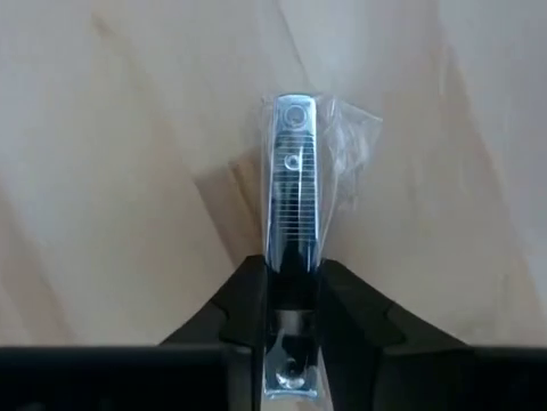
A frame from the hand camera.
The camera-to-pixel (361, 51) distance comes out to 4 inches.
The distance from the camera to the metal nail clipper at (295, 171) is 4 inches.
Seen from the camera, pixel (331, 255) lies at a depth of 5 inches.
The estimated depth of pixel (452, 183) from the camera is 5 inches.
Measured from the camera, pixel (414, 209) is 5 inches away.
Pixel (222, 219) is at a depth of 4 inches.
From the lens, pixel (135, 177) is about 4 inches away.
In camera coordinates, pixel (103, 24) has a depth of 4 inches.
